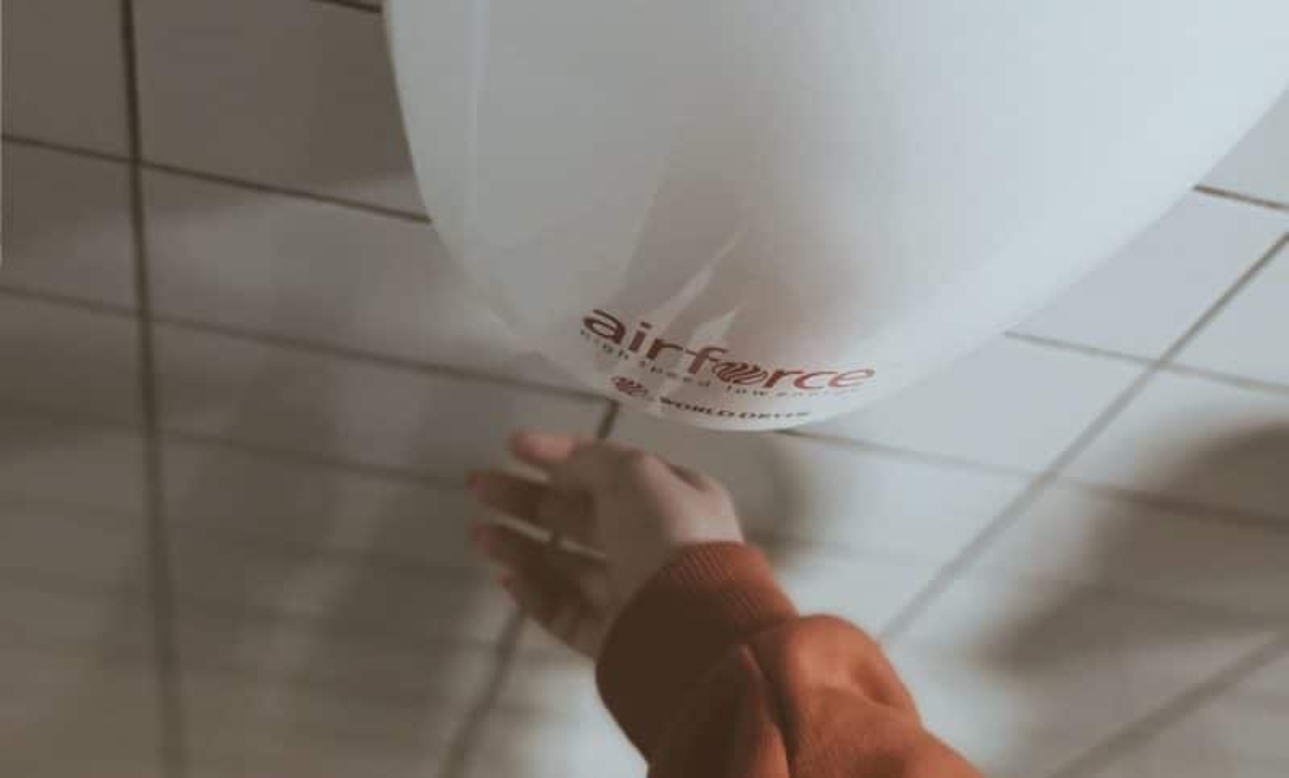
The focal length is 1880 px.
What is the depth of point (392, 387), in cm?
78.3
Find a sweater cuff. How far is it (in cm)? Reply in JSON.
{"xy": [683, 633], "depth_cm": 72.9}
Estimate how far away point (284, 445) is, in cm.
82.8
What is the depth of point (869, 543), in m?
0.880
